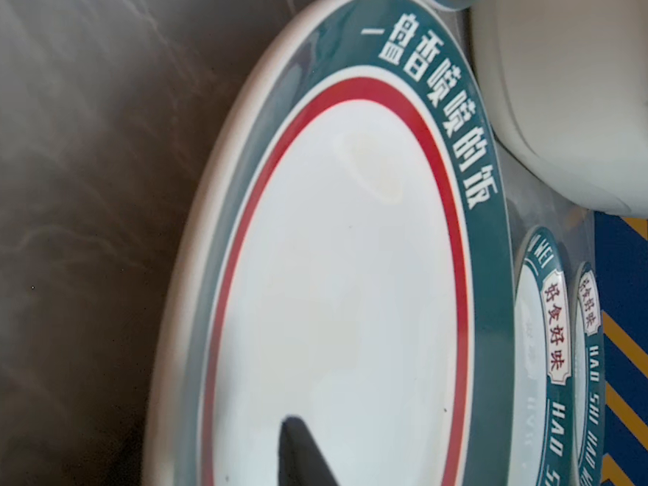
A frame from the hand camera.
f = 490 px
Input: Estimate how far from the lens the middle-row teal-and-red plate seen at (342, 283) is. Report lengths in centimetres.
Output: 14.6 centimeters
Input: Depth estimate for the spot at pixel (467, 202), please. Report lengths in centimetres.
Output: 21.0 centimeters
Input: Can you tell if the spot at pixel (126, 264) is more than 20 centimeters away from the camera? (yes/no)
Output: no
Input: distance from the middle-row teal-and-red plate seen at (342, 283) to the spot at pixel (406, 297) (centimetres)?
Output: 4.2 centimeters
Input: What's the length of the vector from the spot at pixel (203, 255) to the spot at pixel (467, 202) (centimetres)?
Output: 16.0 centimeters
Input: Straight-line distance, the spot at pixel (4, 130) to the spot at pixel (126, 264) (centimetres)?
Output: 3.3 centimeters
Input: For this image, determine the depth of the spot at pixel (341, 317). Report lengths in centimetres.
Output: 14.7 centimeters
